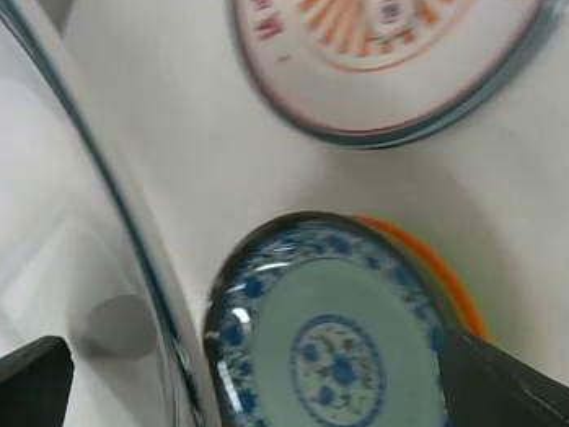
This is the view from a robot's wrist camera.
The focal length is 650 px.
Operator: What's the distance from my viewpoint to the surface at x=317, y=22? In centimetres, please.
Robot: 32.0 cm.
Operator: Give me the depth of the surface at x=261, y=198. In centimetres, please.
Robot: 35.7 cm.
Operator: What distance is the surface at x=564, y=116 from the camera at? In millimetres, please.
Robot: 248 mm.
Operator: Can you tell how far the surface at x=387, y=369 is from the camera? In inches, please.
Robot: 10.5 in.
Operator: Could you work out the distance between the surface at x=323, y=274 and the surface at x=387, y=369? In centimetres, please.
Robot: 5.0 cm.
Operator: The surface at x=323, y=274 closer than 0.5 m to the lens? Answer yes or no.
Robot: Yes.
